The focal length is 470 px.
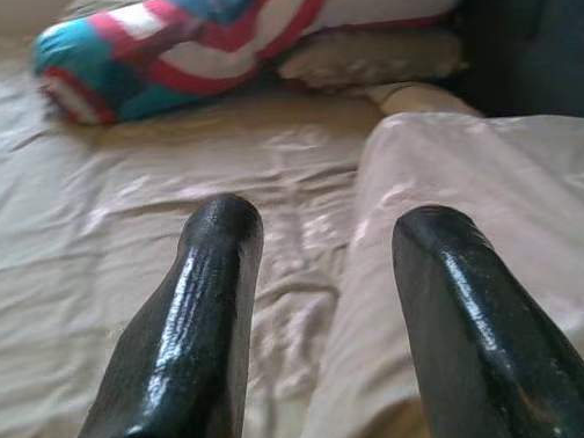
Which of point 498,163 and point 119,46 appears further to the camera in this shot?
point 119,46

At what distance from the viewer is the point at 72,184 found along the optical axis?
29.52 inches

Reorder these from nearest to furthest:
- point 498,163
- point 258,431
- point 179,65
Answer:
point 258,431 → point 498,163 → point 179,65

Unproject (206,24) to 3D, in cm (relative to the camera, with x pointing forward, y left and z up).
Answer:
(85.7, 15.9, 36.4)

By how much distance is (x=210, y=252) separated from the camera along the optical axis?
76mm

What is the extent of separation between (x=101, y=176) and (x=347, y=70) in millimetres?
515

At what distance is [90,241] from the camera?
650 millimetres

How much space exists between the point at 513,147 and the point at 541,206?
0.131 m

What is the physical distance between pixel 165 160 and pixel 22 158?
9.70 inches

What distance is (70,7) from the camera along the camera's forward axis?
3.436 ft

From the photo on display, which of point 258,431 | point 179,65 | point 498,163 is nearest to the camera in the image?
point 258,431

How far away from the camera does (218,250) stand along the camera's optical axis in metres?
0.077

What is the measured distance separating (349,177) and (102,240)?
39.8 centimetres

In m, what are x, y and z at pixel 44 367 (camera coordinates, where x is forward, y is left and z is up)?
(0.496, 0.261, -0.157)

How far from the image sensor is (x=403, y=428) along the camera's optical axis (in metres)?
0.346

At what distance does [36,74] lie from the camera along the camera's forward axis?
838 mm

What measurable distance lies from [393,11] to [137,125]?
1.781 ft

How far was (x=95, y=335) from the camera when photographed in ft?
1.743

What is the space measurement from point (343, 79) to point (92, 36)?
0.487 m

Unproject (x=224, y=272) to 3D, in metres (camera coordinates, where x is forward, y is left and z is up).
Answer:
(0.072, 0.010, -0.008)

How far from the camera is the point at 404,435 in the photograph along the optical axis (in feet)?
1.135

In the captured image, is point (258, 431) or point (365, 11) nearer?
point (258, 431)
